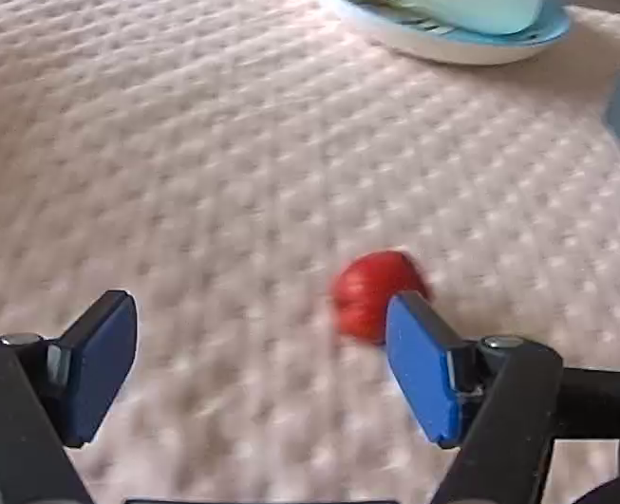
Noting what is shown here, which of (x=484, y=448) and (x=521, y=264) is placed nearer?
(x=484, y=448)

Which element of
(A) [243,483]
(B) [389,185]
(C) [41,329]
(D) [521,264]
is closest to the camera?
(A) [243,483]

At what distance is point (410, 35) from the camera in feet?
1.363

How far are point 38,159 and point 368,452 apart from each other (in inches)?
7.78

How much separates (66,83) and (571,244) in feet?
0.903

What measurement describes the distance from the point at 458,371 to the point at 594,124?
0.364 meters

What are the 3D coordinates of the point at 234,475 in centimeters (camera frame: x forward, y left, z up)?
(21.5, 2.3, -7.1)

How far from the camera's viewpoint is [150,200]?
304 mm

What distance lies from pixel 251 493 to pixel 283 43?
30.3 centimetres

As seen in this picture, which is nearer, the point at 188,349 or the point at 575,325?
the point at 188,349

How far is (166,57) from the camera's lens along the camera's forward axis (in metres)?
0.398

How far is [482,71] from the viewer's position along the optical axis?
45.1 cm

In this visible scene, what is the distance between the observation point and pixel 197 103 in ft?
1.201

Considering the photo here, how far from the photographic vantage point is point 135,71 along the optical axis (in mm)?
379

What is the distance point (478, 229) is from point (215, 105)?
0.151 metres

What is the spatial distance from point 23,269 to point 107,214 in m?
0.047

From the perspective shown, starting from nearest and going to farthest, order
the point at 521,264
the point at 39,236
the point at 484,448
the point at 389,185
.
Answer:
the point at 484,448 → the point at 39,236 → the point at 521,264 → the point at 389,185

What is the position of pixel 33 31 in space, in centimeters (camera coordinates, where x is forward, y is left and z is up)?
(39.5, 16.9, 13.2)

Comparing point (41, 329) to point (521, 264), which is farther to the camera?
point (521, 264)

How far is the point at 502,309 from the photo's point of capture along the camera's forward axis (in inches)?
11.38

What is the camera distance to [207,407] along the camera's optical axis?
0.233m

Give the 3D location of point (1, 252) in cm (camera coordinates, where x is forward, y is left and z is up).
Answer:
(26.5, 12.2, -0.3)

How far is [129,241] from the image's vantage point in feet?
0.931
